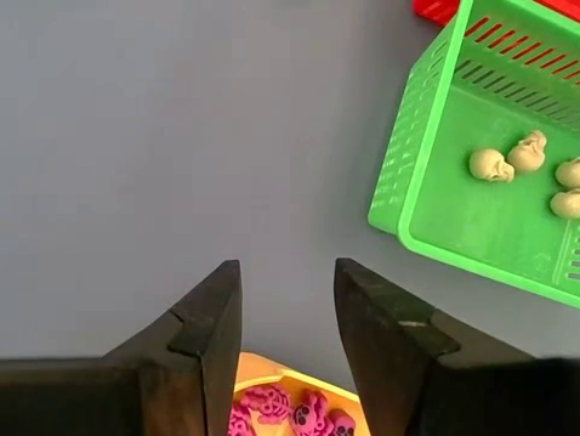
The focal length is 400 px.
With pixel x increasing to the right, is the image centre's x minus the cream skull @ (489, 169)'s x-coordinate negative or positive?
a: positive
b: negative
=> b
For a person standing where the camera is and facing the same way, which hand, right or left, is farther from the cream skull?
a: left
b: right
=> a
